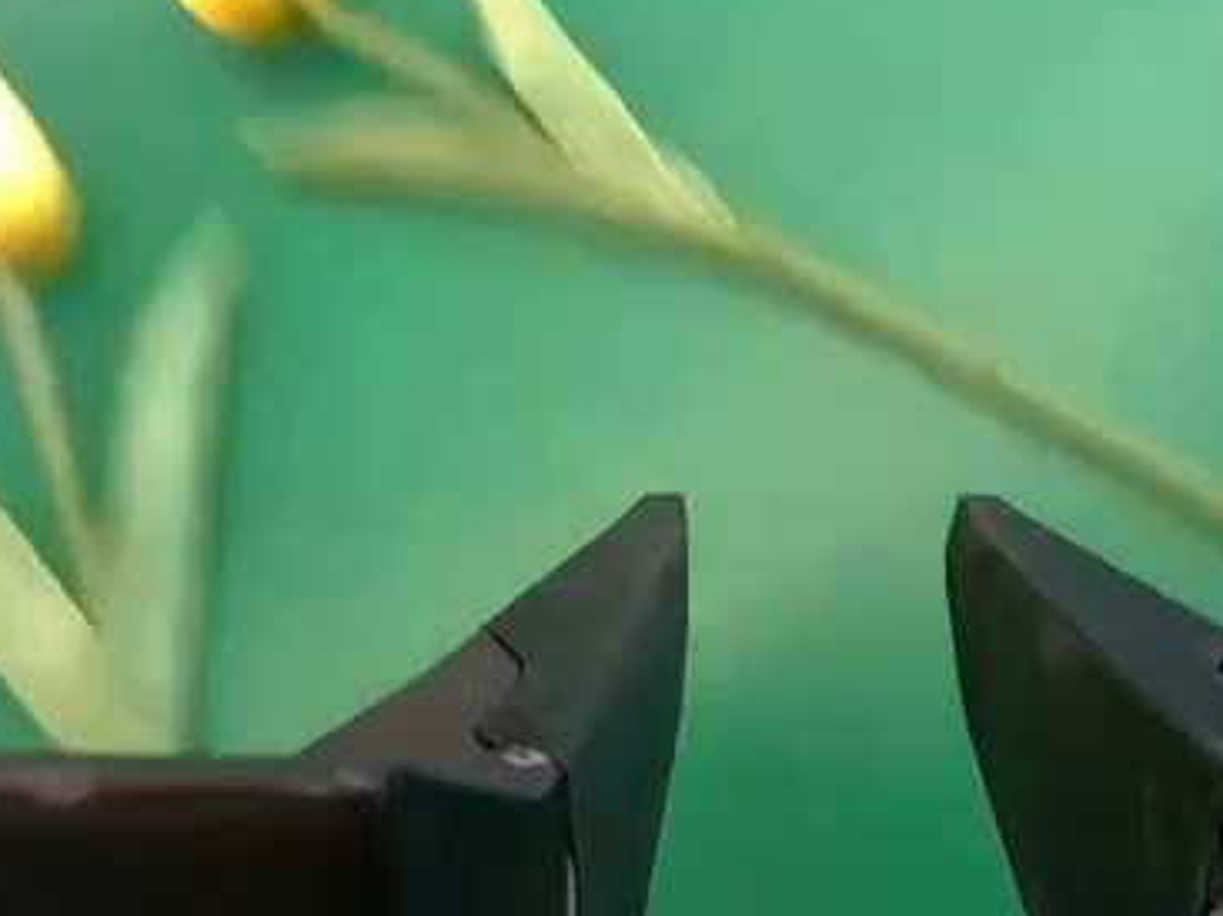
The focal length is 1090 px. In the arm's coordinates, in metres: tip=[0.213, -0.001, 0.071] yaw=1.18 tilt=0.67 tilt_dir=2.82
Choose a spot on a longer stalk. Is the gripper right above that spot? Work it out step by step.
Longer stalk: at (1111, 463)
Where the gripper would land: (770, 617)
Error right in the image ≈ 0.060 m
Error up in the image ≈ 0.026 m
Image right, in the arm's axes = (cos(yaw), sin(yaw)) = (cos(1.18), sin(1.18)) = (0.381, 0.925)
Image up, in the arm's axes = (-sin(yaw), cos(yaw)) = (-0.925, 0.381)
Move = error right × image right + error up × image up = 0.060 × (0.381, 0.925) + 0.026 × (-0.925, 0.381) = (-0.001, 0.065) m
New position = tip + move = (0.213, -0.001) + (-0.001, 0.065) = (0.212, 0.064) m
Length of the move = √((-0.001)² + 0.065²) = 0.065 m
Lined up (within 0.02 m)? 0.065 ≥ 0.02, so no
